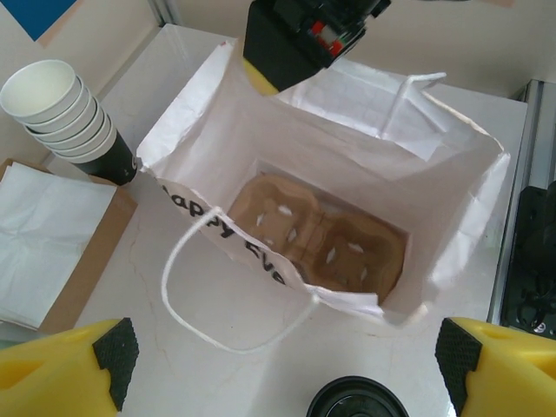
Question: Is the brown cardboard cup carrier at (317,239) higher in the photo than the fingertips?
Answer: yes

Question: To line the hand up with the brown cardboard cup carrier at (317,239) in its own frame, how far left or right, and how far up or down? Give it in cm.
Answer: right by 4.2 centimeters / down by 13.2 centimeters

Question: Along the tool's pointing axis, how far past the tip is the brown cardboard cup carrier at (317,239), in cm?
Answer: 27.2 centimeters

